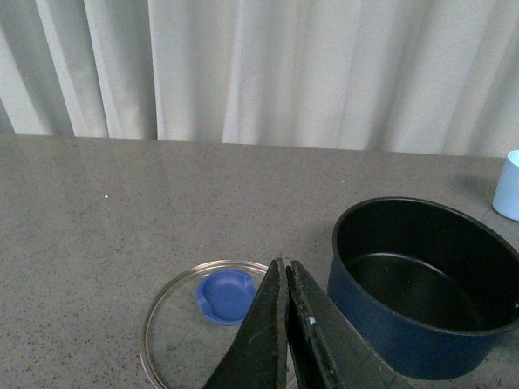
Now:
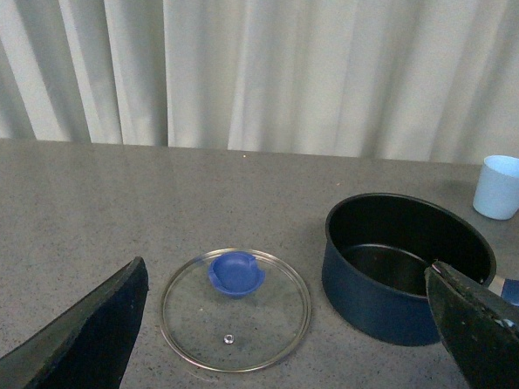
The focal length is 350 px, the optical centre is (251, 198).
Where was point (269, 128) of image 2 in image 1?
[268, 119]
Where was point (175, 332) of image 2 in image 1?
[159, 364]
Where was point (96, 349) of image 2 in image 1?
on the gripper
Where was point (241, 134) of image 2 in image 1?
[236, 126]
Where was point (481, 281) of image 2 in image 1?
[515, 307]
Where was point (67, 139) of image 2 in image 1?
[48, 132]
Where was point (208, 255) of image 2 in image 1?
[198, 268]
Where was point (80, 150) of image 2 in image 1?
[62, 145]
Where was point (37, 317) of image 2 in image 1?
[0, 347]
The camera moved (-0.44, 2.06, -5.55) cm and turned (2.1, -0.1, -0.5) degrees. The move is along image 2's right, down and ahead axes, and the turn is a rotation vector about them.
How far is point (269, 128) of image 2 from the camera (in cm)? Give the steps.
Match in image 1: (268, 119)
Lens distortion: small
Without the rotation = (268, 119) rotated by (-2.1, 0.1, 0.5) degrees = (269, 133)
Shift in y = 133 - 128 = 5 px, too small to triangulate
Estimated depth: about 73.0 cm
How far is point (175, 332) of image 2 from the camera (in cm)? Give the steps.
Match in image 1: (159, 364)
Lens distortion: small
Without the rotation = (159, 364) rotated by (-2.1, 0.1, 0.5) degrees = (156, 379)
Shift in y = 379 - 332 = 47 px
Pixels from centre = 379 - 198 = 181 px
Depth = (focal length * move down - pixels from centre * move ahead) / shift = (350 * 2.06 - 181 * (-5.55)) / 47 = (721 - (-1004.55)) / 47 = 1725.55 / 47 = 36.7 cm
